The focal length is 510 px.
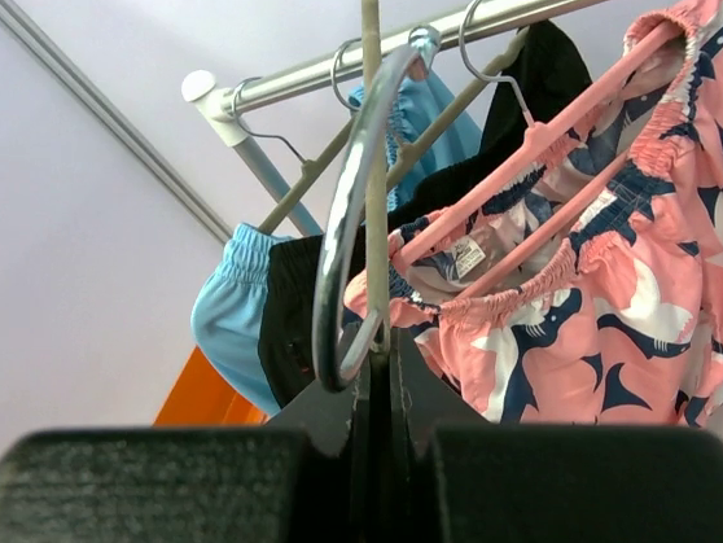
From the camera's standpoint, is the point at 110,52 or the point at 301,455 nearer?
the point at 301,455

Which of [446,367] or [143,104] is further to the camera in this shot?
[143,104]

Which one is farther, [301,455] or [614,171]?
[614,171]

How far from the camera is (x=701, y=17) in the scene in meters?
0.293

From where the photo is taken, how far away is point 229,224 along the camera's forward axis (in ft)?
3.648

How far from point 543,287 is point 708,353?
0.175m

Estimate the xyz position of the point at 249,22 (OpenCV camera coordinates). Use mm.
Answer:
(-153, -341, 699)

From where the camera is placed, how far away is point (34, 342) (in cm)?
82.8

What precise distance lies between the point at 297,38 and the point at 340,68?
0.423 meters

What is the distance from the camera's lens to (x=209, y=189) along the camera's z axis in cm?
103.7

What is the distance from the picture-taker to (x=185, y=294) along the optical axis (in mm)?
1053

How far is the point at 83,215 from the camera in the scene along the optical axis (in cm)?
90.4

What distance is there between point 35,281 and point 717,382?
3.036ft

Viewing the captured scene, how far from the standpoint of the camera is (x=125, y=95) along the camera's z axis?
2.956 ft

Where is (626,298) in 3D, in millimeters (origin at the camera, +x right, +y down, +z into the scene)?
(180, 19, 335)

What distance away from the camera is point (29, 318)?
82.4 centimetres

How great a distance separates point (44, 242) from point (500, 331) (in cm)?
81.5
